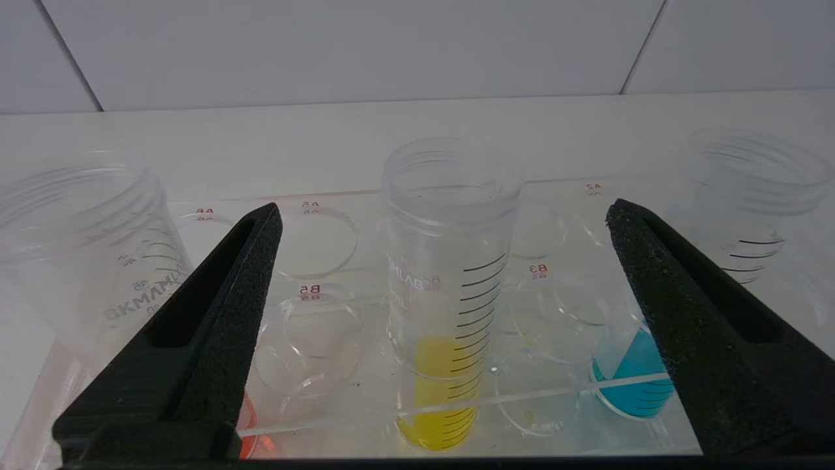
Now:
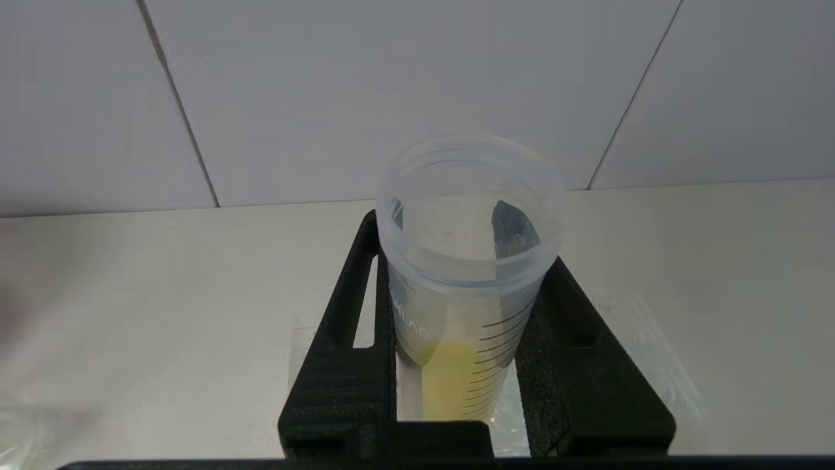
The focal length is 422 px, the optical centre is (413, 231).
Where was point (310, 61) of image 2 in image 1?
out of view
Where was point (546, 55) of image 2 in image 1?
out of view
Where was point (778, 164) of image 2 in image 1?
out of view
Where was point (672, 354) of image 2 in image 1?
[816, 310]
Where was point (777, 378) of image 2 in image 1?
out of view
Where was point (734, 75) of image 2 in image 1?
out of view
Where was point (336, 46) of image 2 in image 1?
out of view
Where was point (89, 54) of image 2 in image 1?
out of view
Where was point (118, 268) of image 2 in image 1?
out of view
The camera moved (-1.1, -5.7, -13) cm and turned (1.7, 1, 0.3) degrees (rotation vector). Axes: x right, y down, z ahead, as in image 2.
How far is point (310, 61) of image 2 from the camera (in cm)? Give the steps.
In image 1: out of view, so can't triangulate
Depth by eye: about 32.0 cm
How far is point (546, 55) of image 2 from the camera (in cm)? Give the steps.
In image 1: out of view, so can't triangulate
Depth by eye: about 34.2 cm
